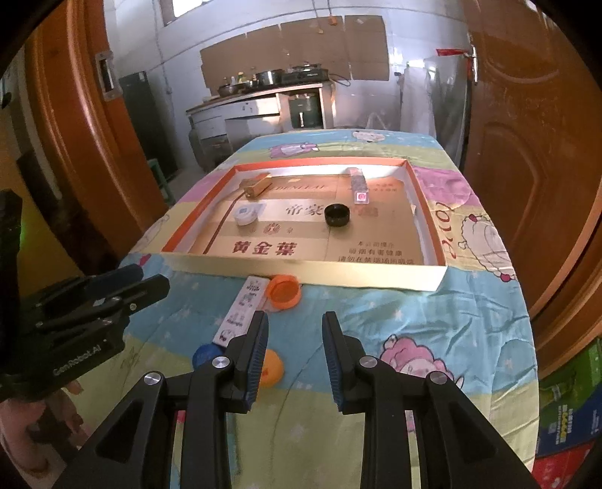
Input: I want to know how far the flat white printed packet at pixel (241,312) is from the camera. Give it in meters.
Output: About 0.196 m.
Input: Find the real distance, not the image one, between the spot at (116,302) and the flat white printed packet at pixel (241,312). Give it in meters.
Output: The distance is about 0.109 m.
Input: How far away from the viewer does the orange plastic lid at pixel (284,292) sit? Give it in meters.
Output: 0.207 m or so.
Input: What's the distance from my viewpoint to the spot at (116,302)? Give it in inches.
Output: Roughly 4.3 in.
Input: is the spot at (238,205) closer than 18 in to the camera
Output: Yes
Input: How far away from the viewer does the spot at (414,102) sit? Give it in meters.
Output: The depth is 1.009 m.
